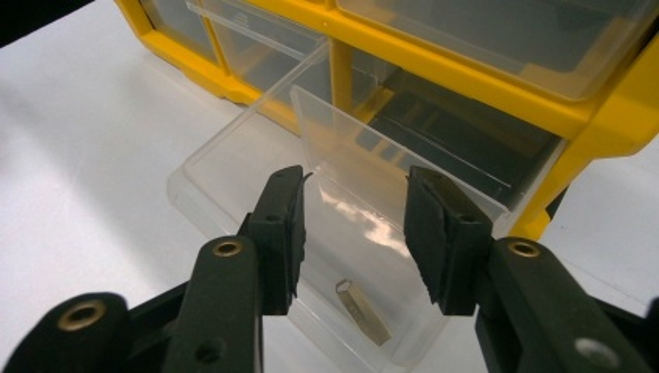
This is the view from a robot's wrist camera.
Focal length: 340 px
The point at [313, 87] lies at roughly 18.4 centimetres from the camera.
Comparing the point at [325, 42] with the point at [38, 230], the nearer to the camera is the point at [325, 42].
When the point at [149, 58] and the point at [286, 90] are compared by camera distance, the farther is the point at [149, 58].
